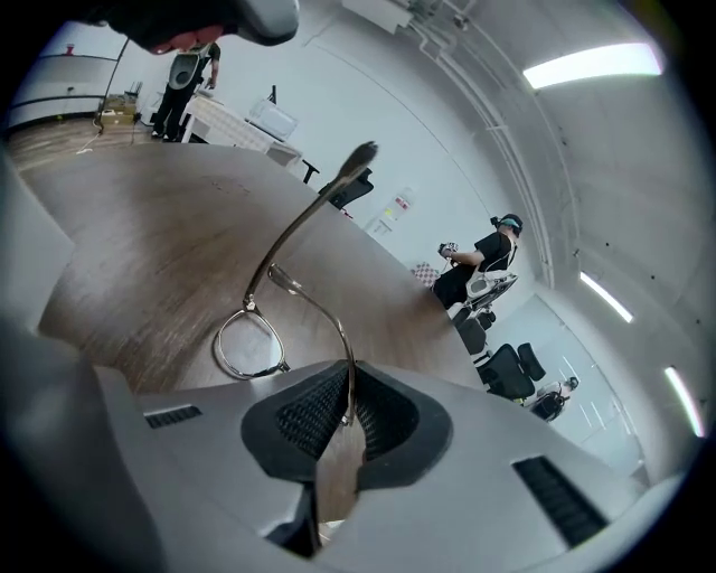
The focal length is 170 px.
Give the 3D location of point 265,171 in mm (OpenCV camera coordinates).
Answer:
(-264, -324, 423)

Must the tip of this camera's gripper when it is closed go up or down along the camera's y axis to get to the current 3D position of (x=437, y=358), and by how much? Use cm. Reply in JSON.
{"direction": "down", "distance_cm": 14.0}

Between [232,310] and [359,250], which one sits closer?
[232,310]

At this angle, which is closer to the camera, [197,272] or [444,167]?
[197,272]

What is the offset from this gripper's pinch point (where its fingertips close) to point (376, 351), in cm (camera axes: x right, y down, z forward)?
(4.0, 5.2, 12.8)

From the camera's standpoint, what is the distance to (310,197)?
0.53 m

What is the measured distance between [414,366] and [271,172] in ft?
2.09

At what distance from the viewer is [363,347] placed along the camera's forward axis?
22.3cm

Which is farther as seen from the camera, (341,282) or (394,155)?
(394,155)

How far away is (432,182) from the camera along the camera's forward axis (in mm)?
2097

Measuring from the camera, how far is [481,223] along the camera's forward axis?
7.860 ft

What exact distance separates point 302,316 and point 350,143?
2446mm

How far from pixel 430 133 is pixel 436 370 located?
2.73 metres

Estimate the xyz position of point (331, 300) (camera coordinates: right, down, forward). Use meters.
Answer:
(-0.033, 0.030, 0.246)

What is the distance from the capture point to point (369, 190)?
163.8 centimetres

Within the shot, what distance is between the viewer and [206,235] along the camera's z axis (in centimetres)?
15.7

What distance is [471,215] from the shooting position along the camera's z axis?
2.33m

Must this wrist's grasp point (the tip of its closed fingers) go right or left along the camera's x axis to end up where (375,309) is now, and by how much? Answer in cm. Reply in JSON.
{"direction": "right", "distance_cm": 4.8}

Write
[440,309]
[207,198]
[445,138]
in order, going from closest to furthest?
[207,198] < [440,309] < [445,138]

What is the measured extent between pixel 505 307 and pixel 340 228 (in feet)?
15.62

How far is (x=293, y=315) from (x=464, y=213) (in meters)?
3.02

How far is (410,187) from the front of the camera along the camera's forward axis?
2140mm

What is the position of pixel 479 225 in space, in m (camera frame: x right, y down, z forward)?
(2.128, -0.926, 2.415)

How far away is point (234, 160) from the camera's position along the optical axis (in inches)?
13.13

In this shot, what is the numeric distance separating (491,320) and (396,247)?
3.20 meters

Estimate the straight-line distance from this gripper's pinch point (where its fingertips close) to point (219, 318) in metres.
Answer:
0.11

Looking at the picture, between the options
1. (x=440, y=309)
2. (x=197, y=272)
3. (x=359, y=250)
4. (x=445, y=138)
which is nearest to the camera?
(x=197, y=272)
